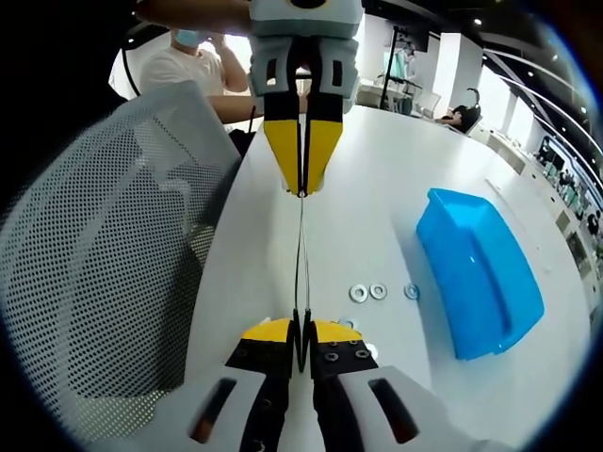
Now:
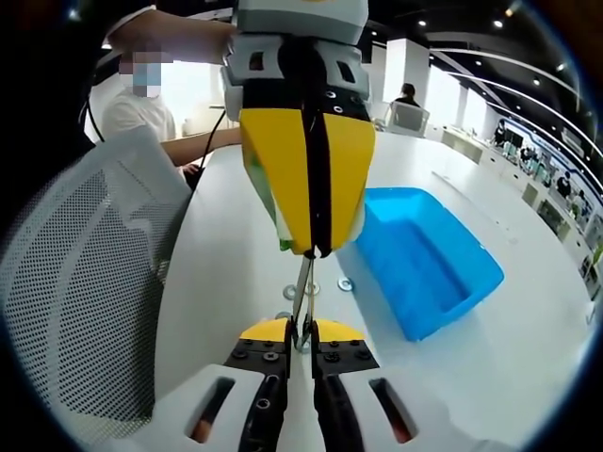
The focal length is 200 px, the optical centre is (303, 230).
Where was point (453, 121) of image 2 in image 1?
[499, 127]
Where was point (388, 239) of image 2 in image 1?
[467, 254]
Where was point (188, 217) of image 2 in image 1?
[236, 184]
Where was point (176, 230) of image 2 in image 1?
[223, 197]
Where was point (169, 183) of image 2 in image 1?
[214, 142]
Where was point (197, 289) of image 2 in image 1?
[245, 275]
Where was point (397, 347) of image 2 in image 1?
[446, 365]
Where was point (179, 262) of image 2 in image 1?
[224, 234]
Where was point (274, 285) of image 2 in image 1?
[339, 282]
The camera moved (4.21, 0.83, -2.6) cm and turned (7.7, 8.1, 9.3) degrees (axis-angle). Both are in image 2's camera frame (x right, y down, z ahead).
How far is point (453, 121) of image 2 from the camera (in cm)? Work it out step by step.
In image 1: (499, 127)
Lens distortion: too large to triangulate
Depth by eye ≈ 331.0 cm
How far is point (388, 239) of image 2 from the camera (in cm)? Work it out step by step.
In image 1: (467, 254)
Lens distortion: too large to triangulate
Depth by eye ≈ 15.8 cm
